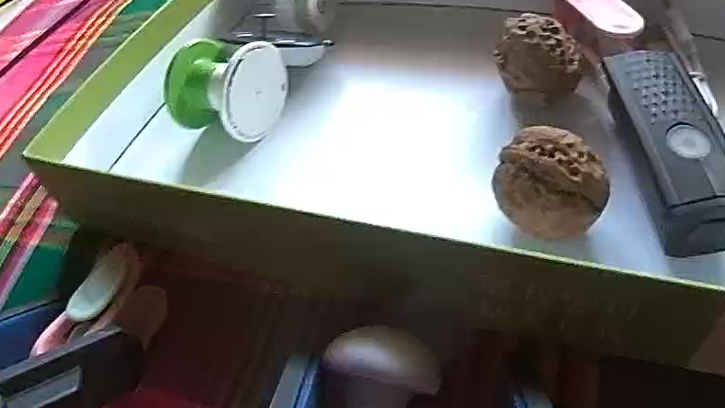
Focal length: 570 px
1. Suppose you stand behind the camera facing the same way. Which shoulder, left or right, is the walnut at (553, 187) closer to?
right
2. After exchanging the two side halves of this picture, would the left half contain the walnut?
yes
